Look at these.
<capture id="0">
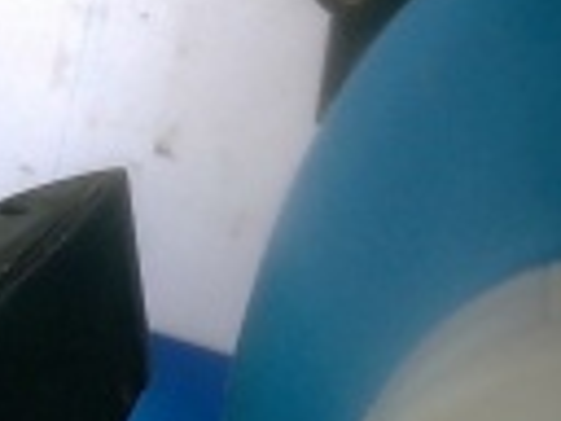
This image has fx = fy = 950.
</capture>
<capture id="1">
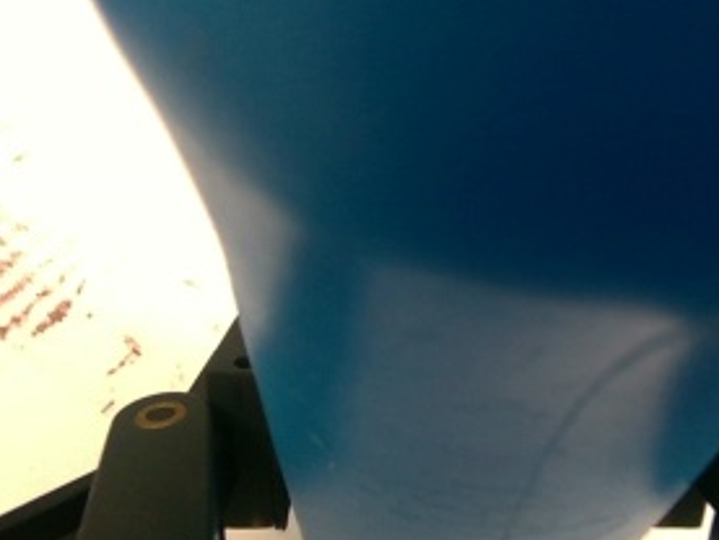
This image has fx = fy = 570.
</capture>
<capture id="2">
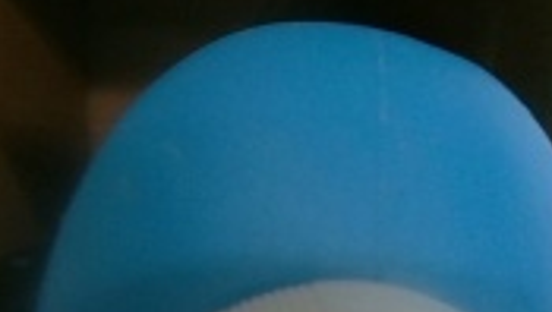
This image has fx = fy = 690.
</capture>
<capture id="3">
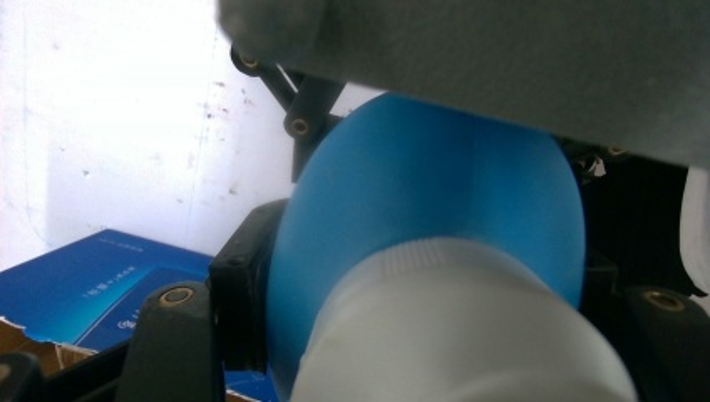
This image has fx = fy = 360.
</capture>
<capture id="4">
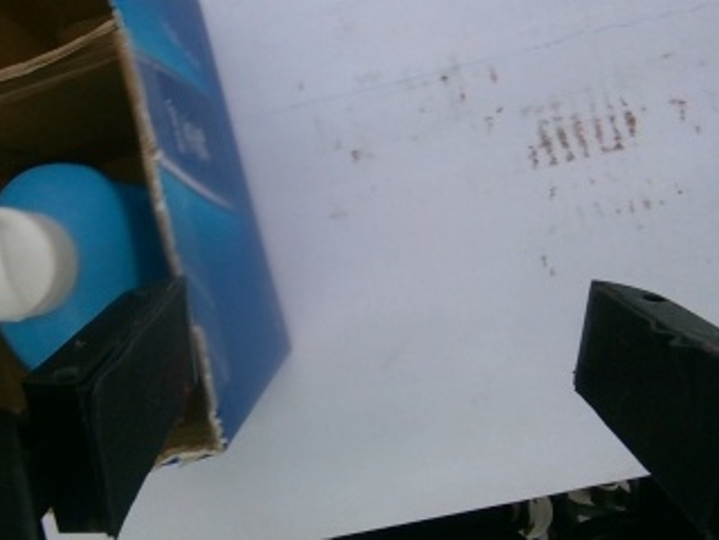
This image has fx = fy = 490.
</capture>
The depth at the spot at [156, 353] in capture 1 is 195 mm.
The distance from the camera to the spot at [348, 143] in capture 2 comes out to 77 mm.
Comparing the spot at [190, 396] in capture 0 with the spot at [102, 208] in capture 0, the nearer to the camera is the spot at [102, 208] in capture 0.
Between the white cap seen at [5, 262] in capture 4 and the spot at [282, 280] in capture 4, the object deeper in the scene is the spot at [282, 280] in capture 4.
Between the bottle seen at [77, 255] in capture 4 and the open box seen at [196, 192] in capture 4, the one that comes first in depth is the bottle.
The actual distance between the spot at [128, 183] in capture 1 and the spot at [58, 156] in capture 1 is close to 39 mm.
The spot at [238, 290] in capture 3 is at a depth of 85 mm.
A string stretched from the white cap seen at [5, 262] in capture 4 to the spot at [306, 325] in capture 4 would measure 217 mm.
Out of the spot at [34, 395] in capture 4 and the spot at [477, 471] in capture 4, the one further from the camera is the spot at [477, 471] in capture 4.
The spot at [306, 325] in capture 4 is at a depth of 334 mm.
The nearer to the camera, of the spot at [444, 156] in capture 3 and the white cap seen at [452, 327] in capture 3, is the white cap seen at [452, 327] in capture 3.
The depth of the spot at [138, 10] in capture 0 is 378 mm.
